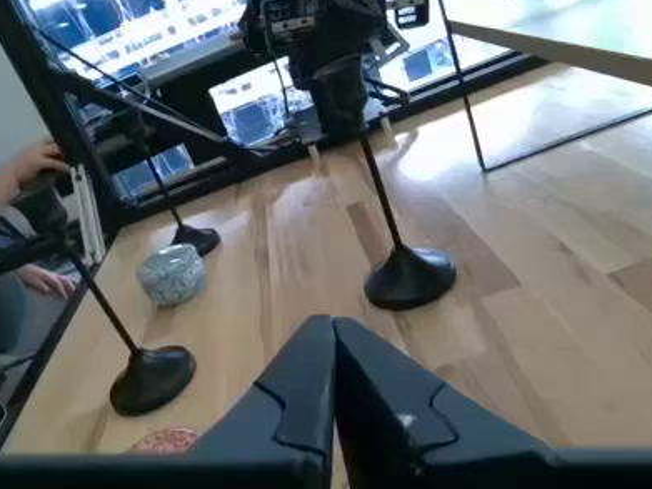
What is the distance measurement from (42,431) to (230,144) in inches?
18.23

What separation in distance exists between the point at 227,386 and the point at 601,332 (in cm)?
23.5

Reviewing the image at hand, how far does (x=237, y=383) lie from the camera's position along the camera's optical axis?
0.373 metres

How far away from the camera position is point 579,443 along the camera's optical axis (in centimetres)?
25.6

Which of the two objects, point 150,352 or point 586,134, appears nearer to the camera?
point 150,352

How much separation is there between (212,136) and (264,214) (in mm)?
200

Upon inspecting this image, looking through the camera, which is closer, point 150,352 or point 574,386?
point 574,386

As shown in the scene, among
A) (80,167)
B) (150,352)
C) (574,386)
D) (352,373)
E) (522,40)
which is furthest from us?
(80,167)

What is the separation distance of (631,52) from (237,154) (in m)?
0.578

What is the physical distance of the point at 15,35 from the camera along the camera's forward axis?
2.147ft

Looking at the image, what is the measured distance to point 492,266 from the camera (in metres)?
0.398

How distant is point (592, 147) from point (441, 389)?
50.0 cm

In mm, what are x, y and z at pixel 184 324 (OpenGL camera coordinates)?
(-125, -71, -469)

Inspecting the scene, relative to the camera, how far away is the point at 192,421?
353 millimetres

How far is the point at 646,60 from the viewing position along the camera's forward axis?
237 mm

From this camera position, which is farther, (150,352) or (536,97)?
(536,97)

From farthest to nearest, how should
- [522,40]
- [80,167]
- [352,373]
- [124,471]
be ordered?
[80,167]
[522,40]
[352,373]
[124,471]

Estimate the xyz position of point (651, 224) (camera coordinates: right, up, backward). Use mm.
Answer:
(220, 14, -381)

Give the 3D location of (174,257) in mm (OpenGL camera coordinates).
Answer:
(-144, -13, -502)

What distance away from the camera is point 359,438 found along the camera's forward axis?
0.082m

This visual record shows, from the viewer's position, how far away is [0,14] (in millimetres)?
641

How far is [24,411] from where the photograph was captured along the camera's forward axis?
427mm

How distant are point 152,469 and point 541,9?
43.8 cm
